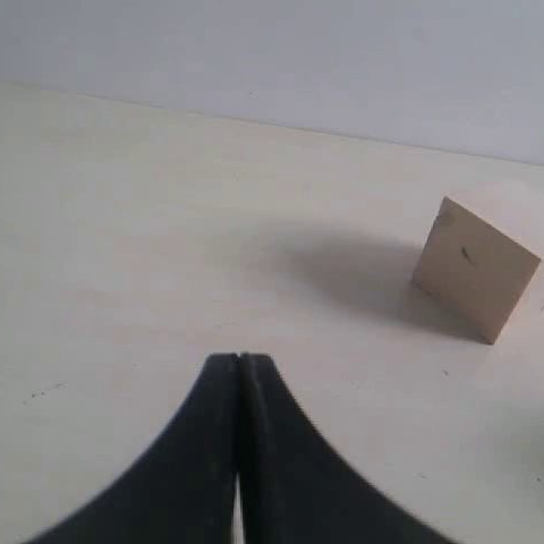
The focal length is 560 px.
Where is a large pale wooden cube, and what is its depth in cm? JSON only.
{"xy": [506, 255], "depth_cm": 37.1}
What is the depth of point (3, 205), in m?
0.460
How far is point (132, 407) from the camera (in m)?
0.315
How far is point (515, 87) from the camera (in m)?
0.610
